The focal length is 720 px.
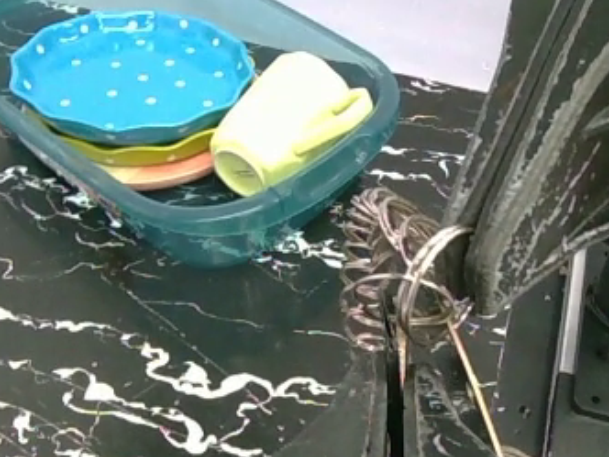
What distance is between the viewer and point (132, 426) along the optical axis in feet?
1.532

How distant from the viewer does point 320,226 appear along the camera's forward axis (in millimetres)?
588

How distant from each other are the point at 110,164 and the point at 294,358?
0.229 metres

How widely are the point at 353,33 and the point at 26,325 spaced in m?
0.458

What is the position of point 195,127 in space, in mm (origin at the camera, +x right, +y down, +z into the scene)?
(-86, -81, 607)

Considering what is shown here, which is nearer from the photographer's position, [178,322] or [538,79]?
[538,79]

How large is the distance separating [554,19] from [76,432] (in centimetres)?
42.3

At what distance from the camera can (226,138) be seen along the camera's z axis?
1.852 feet

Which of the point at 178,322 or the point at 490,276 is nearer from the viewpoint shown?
the point at 490,276

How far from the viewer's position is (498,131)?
0.404 ft

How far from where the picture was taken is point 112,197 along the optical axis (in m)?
0.497

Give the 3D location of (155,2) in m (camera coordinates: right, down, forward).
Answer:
(-0.142, -0.219, 0.745)

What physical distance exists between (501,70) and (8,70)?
2.030 feet

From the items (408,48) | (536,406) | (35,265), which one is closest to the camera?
(536,406)

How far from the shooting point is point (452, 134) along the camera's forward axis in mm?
668

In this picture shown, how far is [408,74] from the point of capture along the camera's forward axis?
795mm

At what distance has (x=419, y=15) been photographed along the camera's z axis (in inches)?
29.56
